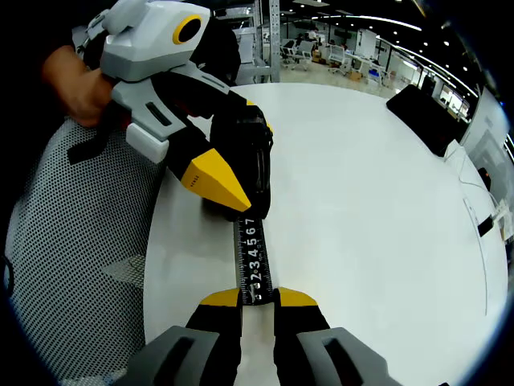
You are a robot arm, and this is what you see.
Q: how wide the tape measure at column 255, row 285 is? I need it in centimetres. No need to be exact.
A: 2 cm, roughly.
